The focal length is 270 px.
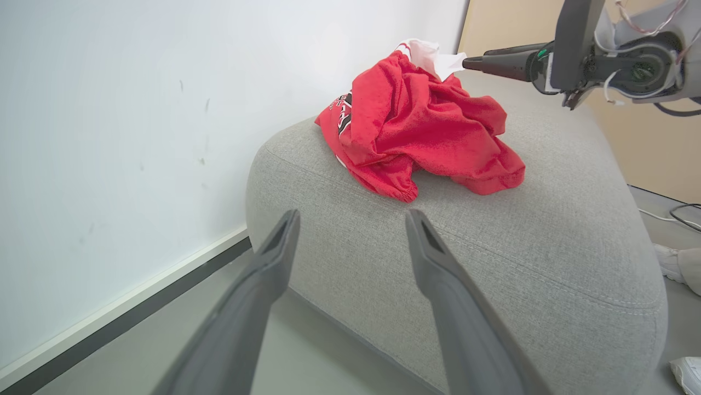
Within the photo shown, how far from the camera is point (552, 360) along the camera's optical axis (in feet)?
0.799

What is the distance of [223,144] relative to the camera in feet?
1.604

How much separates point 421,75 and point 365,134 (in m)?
0.094

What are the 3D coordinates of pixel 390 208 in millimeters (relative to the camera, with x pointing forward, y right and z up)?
(305, 44, -1)

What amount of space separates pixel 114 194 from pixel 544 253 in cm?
55.4

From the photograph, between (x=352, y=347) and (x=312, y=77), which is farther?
(x=312, y=77)

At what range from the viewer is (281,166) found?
0.371 meters

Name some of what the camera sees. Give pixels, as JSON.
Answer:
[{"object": "tan wall", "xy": [657, 137]}, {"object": "cable", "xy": [672, 212]}]

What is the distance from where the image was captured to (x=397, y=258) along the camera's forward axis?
300 millimetres

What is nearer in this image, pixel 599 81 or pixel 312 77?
pixel 599 81

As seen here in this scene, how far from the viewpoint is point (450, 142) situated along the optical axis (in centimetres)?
27.6

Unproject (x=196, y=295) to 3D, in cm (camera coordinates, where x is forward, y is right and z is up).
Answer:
(52.0, -31.6, -17.6)

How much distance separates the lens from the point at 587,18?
20.1cm

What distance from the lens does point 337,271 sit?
0.353 metres

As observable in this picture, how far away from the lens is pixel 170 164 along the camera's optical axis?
1.385 feet

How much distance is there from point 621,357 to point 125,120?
628 millimetres

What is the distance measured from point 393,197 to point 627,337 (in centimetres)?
25.0

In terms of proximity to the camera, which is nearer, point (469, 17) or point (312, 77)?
point (312, 77)
